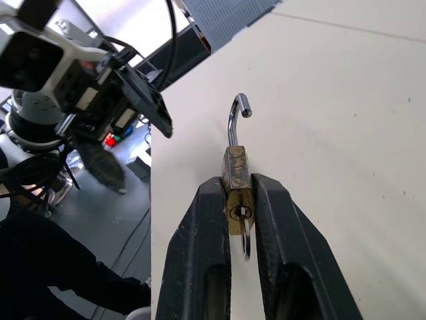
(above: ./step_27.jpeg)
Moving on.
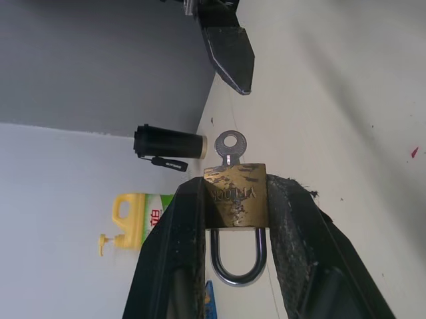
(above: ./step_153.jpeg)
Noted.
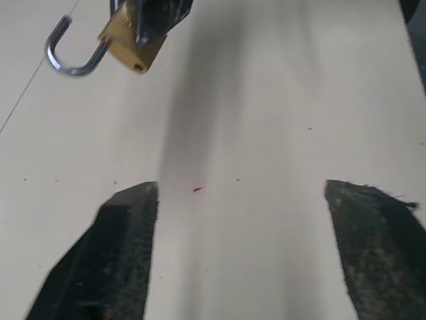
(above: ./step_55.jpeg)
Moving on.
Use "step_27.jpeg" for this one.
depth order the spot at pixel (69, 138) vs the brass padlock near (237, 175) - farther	spot at pixel (69, 138)
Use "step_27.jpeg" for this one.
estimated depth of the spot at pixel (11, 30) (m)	0.154
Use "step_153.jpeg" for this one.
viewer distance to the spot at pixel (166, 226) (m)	0.073
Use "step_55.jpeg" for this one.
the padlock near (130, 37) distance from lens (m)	0.148
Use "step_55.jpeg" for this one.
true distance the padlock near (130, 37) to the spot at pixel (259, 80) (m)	0.197
